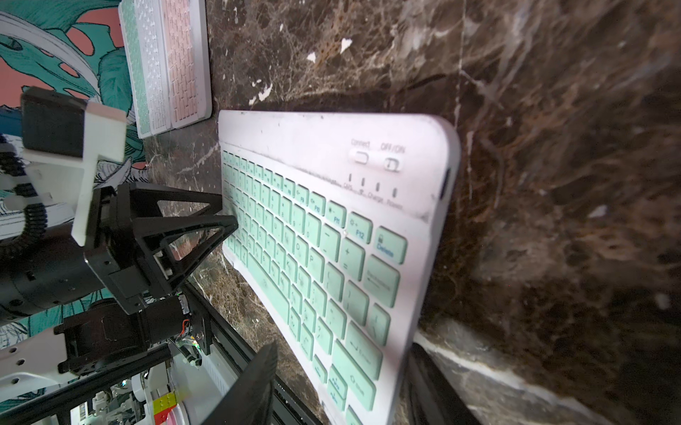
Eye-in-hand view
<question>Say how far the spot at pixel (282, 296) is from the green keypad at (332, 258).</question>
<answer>75 mm</answer>
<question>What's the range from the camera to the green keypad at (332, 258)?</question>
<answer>122 mm</answer>
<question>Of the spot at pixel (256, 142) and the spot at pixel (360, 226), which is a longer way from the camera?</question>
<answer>the spot at pixel (256, 142)</answer>
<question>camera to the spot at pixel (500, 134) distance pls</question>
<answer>88 mm</answer>
